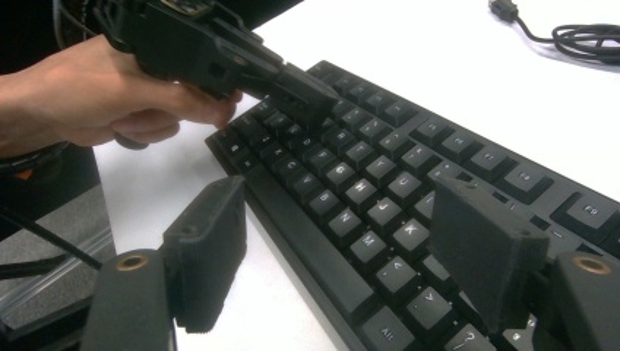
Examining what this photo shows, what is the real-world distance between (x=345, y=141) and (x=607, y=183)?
0.458 ft

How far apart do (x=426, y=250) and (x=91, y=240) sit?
4.491ft

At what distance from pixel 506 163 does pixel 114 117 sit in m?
0.232

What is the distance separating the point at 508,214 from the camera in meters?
0.074

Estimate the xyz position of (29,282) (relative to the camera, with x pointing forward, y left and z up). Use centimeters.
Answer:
(112.3, 99.4, -38.3)

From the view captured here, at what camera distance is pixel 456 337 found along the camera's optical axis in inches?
4.70

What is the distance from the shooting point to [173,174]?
270 mm

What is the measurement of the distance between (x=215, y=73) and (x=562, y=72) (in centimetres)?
23.5

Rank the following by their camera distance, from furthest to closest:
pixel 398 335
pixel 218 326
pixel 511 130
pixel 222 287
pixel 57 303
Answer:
pixel 57 303
pixel 511 130
pixel 218 326
pixel 398 335
pixel 222 287

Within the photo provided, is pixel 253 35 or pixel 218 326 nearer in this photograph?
pixel 218 326

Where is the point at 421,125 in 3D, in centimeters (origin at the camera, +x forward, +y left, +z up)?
(19.4, -6.9, 3.1)

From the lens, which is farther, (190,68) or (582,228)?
(190,68)

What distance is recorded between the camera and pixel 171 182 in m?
0.263

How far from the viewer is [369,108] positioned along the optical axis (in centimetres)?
22.4

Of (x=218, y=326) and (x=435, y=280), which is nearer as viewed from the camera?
(x=435, y=280)

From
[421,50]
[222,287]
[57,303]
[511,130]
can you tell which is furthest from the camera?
[57,303]

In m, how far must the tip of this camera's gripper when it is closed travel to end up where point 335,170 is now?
0.080

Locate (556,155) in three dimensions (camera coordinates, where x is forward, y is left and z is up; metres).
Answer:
(0.181, -0.142, 0.011)

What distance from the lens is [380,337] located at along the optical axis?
0.420ft

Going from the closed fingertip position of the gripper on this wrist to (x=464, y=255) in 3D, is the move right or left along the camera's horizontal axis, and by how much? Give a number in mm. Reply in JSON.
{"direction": "right", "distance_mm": 32}

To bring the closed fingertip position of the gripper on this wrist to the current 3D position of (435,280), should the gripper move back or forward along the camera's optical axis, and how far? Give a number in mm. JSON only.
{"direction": "forward", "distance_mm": 24}

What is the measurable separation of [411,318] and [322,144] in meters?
0.123

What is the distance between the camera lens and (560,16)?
26.4cm

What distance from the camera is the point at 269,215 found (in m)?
0.190

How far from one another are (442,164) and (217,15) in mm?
166

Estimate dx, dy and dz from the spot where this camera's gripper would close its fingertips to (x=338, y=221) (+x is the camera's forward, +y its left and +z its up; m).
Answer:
(0.056, -0.007, -0.018)

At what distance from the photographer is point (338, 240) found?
163 mm
